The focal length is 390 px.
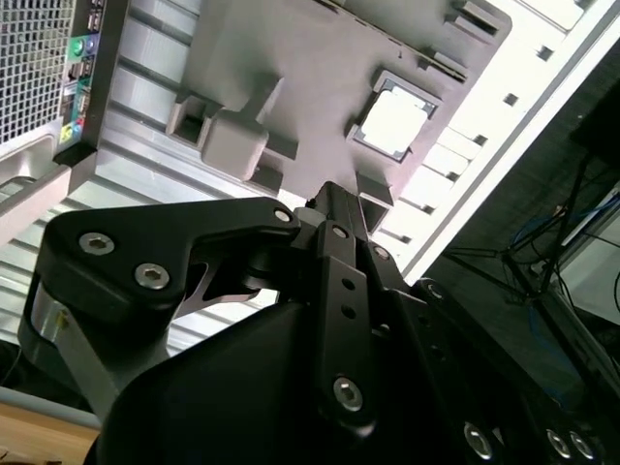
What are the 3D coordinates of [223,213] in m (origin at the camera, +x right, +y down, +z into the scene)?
(-0.024, -0.004, 0.106)

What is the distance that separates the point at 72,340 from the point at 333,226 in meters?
0.079

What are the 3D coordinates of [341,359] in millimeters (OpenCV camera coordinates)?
(6, 25, 72)

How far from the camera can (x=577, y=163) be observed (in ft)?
3.967

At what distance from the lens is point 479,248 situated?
1392 millimetres

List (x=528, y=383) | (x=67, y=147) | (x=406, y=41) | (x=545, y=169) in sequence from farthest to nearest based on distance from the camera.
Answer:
(x=545, y=169)
(x=67, y=147)
(x=406, y=41)
(x=528, y=383)

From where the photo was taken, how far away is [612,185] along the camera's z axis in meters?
1.238

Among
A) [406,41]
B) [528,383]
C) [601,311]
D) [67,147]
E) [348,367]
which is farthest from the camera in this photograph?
[601,311]

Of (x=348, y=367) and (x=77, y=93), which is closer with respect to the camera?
(x=348, y=367)

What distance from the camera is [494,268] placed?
55.23 inches

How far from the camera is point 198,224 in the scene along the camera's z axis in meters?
0.097

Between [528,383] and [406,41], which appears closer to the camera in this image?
[528,383]

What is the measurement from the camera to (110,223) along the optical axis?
0.274 ft

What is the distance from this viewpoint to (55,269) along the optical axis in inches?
2.85

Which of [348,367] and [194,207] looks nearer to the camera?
[348,367]

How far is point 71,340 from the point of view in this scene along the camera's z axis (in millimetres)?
75

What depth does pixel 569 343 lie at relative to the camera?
3.001 ft

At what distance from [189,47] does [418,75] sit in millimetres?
186

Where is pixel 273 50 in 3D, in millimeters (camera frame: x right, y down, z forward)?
(-28, -142, 303)

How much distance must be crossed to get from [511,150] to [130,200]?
366 millimetres

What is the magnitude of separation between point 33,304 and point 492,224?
144.3cm

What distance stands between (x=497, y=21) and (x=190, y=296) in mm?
283

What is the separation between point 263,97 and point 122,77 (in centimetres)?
15.2
